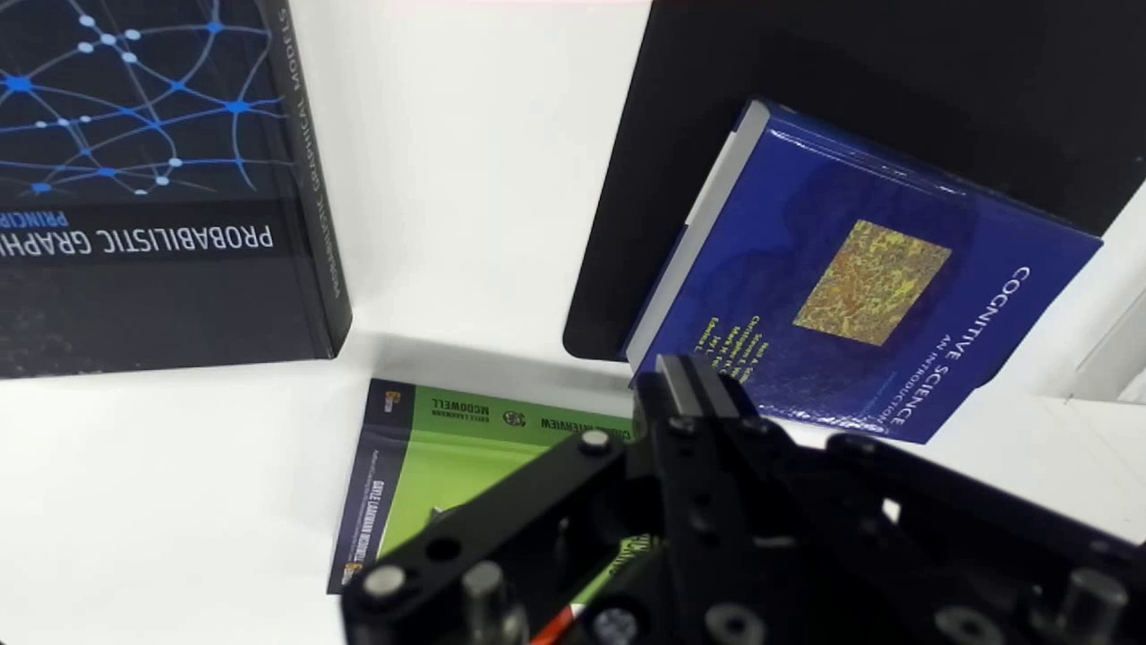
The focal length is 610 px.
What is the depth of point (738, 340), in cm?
38.5
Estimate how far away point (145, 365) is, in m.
0.327
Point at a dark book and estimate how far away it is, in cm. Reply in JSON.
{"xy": [173, 265], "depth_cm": 29.7}
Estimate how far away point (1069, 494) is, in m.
0.636
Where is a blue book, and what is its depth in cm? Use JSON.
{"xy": [861, 280], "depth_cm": 37.4}
